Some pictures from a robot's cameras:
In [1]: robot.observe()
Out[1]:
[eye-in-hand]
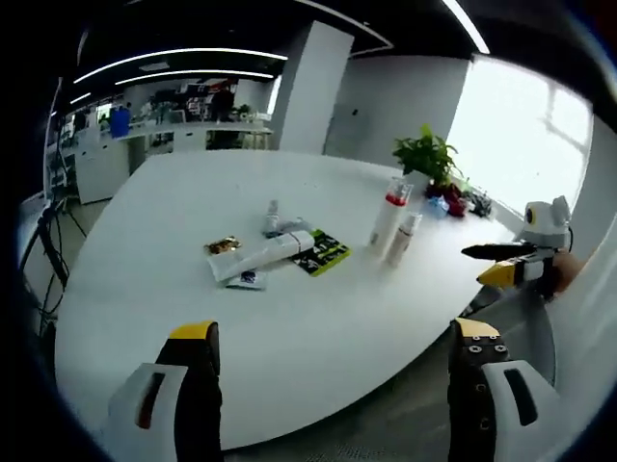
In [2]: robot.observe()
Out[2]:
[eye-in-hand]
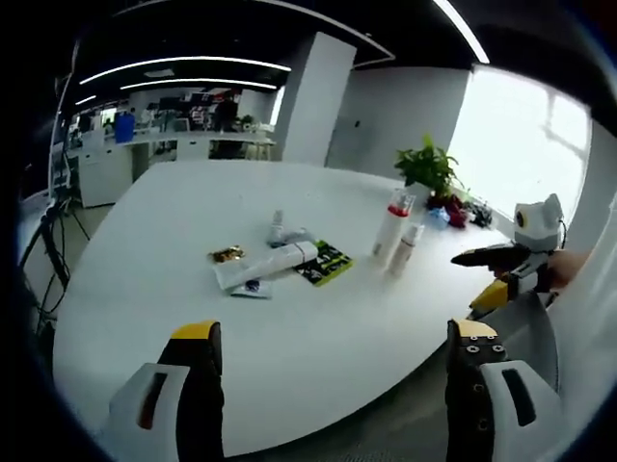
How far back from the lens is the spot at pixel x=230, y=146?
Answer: About 291 centimetres.
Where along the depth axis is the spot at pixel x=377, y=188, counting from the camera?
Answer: About 115 centimetres.
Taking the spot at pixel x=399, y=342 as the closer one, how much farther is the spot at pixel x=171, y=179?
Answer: About 32 centimetres.
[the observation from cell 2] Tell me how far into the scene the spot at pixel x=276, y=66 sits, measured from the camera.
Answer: About 336 centimetres.
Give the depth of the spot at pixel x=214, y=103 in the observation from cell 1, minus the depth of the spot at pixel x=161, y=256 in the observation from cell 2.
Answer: 255 centimetres.
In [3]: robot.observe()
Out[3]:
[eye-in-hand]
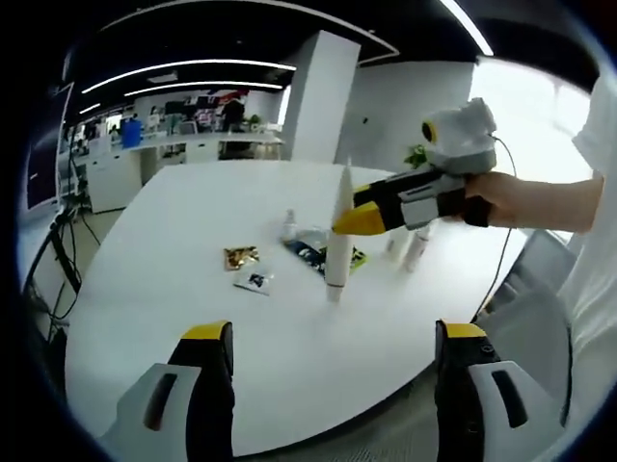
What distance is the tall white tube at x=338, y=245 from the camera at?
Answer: About 22 centimetres.
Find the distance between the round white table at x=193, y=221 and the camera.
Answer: About 41 centimetres.
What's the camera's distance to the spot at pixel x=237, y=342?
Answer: About 21 centimetres.
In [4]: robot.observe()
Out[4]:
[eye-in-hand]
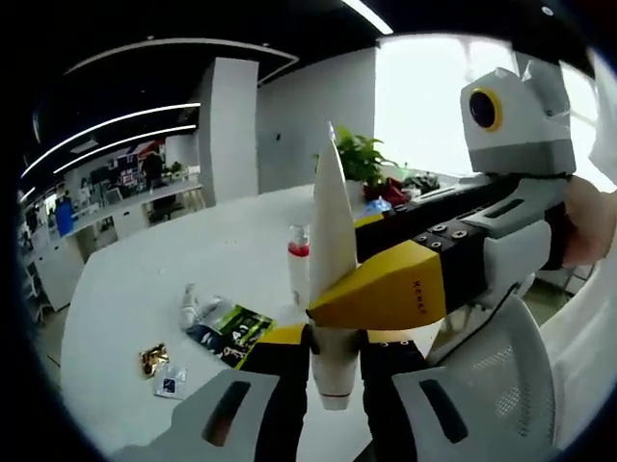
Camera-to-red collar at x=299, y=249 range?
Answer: About 31 centimetres.
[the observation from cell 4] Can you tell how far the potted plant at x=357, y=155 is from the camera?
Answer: About 90 centimetres.
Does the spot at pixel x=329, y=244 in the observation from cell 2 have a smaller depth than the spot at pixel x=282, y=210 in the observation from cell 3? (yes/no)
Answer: Yes.
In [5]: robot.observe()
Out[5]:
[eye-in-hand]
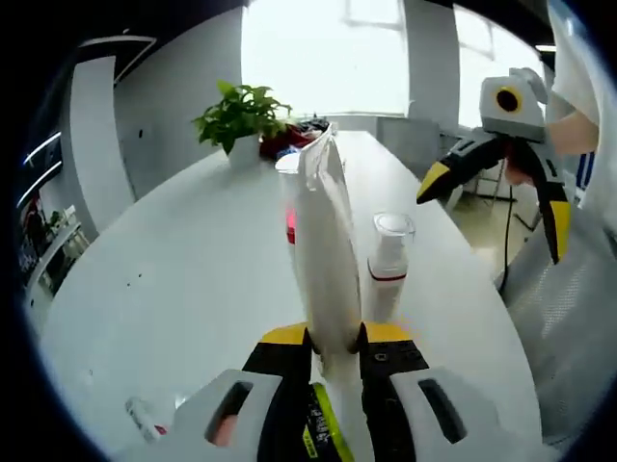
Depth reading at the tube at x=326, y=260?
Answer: About 7 centimetres.
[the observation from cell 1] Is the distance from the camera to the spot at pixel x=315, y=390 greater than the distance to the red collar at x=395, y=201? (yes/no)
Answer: No.
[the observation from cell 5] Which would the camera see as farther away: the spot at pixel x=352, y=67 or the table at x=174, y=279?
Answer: The spot at pixel x=352, y=67.
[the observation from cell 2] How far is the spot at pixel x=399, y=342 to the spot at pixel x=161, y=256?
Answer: About 43 centimetres.
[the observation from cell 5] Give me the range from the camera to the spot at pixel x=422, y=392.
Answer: About 5 centimetres.
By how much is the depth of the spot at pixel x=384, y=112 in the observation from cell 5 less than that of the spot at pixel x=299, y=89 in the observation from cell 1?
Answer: 42 centimetres.
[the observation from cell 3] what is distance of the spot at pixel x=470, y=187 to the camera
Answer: About 16 centimetres.
